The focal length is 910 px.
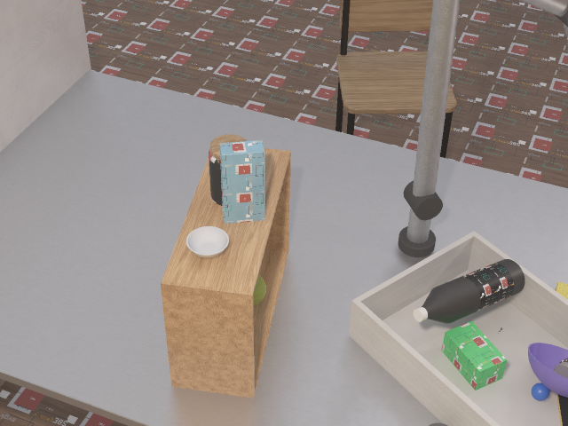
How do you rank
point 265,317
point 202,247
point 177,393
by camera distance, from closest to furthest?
point 202,247 < point 177,393 < point 265,317

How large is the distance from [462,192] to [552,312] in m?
0.543

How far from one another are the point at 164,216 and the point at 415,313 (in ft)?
2.613

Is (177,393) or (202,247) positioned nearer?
(202,247)

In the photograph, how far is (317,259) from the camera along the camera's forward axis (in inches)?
93.07

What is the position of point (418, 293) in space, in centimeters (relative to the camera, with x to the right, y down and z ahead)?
(33.0, 19.7, 224.2)

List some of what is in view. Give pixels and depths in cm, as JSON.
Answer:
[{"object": "ball", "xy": [540, 391], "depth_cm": 200.2}, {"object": "box", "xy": [243, 181], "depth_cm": 190.2}]

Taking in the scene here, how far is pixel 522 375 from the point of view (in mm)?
2079

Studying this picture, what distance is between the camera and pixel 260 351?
211.9 centimetres

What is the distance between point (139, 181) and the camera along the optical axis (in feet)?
8.522

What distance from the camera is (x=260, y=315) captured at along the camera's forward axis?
220.3cm

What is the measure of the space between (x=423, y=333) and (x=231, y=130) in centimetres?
95.4

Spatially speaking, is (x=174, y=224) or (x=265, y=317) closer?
(x=265, y=317)

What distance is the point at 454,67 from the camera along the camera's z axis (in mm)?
4587

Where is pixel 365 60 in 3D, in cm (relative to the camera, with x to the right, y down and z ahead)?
(33.4, -62.5, 375.0)

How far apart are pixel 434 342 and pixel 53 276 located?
0.960 metres

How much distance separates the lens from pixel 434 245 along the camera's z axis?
237.8 centimetres

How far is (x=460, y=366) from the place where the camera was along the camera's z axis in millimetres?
2074
